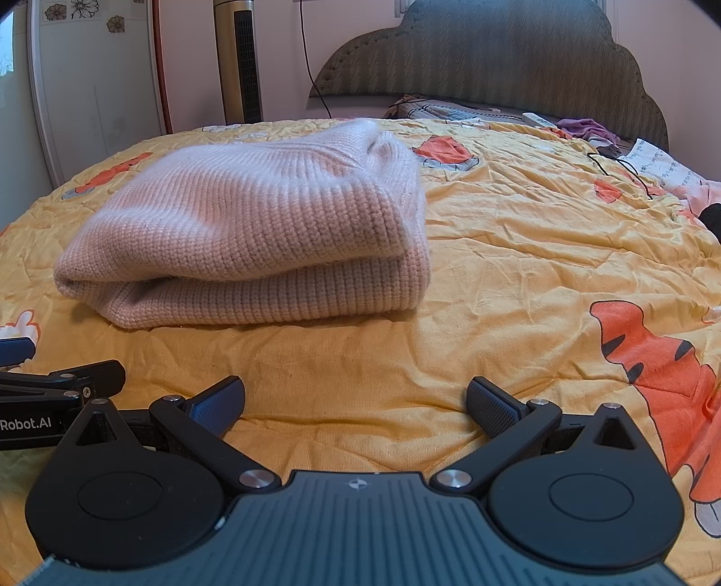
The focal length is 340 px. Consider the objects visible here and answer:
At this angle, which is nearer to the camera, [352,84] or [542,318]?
[542,318]

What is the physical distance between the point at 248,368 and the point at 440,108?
102.6 centimetres

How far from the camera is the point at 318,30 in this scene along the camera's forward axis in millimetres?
1023

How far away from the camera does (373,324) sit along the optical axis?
0.162m

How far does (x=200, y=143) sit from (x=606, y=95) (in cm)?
176.8

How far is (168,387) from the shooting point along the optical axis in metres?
0.137

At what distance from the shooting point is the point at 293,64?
3.664 ft

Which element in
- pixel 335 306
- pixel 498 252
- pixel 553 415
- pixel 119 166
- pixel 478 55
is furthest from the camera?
pixel 478 55

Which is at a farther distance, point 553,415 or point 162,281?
point 162,281

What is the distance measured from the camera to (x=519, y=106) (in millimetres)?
1186

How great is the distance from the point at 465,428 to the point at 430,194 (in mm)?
224

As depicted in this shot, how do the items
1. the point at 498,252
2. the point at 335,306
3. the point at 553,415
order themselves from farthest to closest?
the point at 498,252 → the point at 335,306 → the point at 553,415

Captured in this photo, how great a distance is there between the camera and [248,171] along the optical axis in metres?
0.165

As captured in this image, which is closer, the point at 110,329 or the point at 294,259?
the point at 294,259

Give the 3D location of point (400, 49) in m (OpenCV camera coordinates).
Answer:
(0.177, -1.023, 1.064)

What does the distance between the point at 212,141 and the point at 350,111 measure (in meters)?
0.905

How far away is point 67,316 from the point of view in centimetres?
16.9

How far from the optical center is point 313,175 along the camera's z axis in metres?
0.164

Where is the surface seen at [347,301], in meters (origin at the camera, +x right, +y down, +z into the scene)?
(-0.004, -0.001, 0.157)

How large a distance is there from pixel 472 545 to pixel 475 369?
0.112 meters

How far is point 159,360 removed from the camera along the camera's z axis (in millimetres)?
146

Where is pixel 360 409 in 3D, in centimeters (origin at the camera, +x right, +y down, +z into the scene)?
(0.2, 4.2, 13.0)

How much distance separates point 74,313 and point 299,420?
18.2 centimetres
